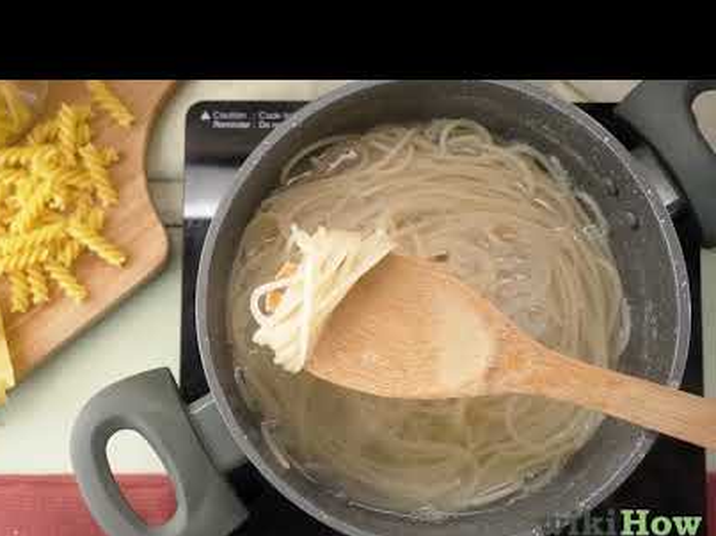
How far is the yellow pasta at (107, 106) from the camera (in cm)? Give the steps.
Endpoints: (89, 80), (128, 126)
Real size ≈ 3.6 cm
Size in pixels = √((128 - 89)² + (126 - 80)²) = 60 px
Focal length ≈ 680 px
Depth = focal length × real size / size in pixels = 680 × 3.6 / 60 = 40.8 cm
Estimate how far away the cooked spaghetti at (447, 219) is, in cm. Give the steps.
Endpoints: (228, 316), (628, 316)
Real size ≈ 21.8 cm
Size in pixels = 628 - 228 = 400 px
Depth = focal length × real size / size in pixels = 680 × 21.8 / 400 = 37.1 cm
